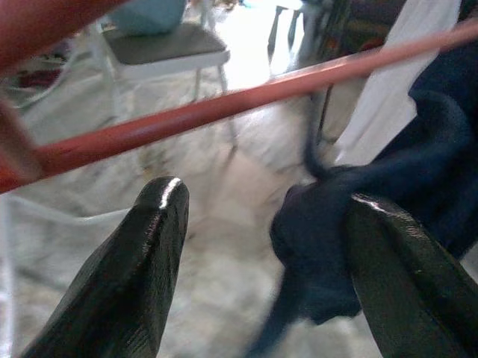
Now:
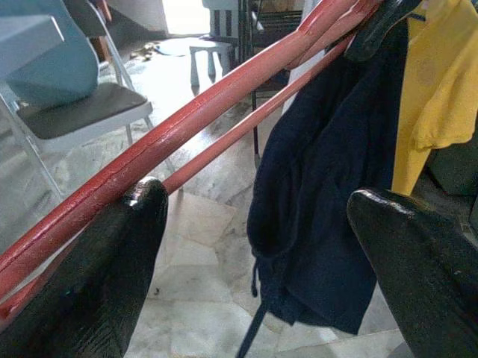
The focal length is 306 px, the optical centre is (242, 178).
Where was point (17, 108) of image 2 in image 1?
[101, 31]
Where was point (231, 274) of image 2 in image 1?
[264, 239]
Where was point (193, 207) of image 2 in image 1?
[242, 166]
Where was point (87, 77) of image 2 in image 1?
[173, 13]
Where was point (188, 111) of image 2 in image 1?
moved
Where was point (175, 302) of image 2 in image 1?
[206, 250]
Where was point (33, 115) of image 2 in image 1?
[116, 40]
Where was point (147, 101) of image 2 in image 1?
[226, 49]
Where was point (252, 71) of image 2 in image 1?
moved
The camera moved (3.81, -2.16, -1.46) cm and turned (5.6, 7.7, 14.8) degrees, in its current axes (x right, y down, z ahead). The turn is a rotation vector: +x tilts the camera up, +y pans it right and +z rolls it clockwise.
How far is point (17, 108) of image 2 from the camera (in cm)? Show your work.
Match in image 1: (101, 31)
Lens distortion: small
Without the rotation = (101, 31) rotated by (-5.6, -7.7, -14.8) degrees = (23, 103)
Disparity in x = 23 − 17 = 6 px, too small to triangulate
Estimated depth ≈ 99.8 cm
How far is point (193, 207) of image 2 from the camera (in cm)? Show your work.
Match in image 1: (242, 166)
Lens distortion: small
Without the rotation = (242, 166) rotated by (-5.6, -7.7, -14.8) degrees = (202, 201)
Disparity in x = 202 − 193 = 9 px, too small to triangulate
Estimated depth ≈ 116.8 cm
